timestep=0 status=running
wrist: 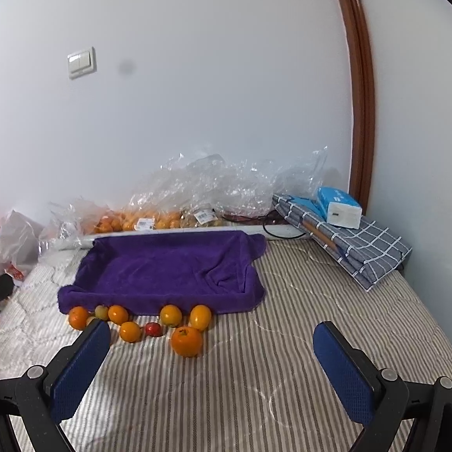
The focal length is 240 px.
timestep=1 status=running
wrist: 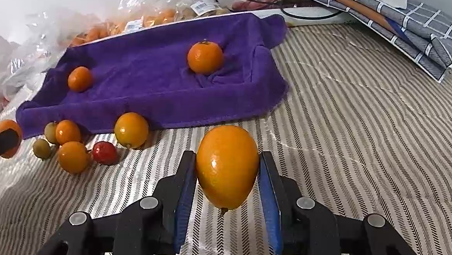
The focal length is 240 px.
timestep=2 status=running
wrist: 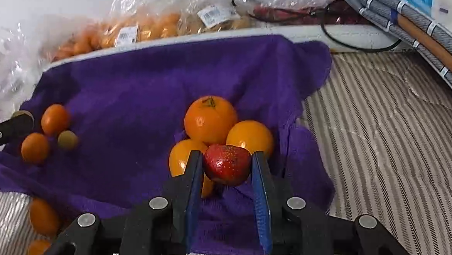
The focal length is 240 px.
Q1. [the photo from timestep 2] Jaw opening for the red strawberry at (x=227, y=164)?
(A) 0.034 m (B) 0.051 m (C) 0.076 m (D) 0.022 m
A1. (D) 0.022 m

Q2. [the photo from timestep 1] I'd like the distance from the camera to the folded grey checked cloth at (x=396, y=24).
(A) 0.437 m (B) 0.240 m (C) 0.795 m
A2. (B) 0.240 m

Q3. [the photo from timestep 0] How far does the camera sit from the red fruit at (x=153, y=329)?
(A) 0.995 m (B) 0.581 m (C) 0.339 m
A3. (C) 0.339 m

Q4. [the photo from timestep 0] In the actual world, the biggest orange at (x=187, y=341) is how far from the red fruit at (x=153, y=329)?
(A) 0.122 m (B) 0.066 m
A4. (B) 0.066 m

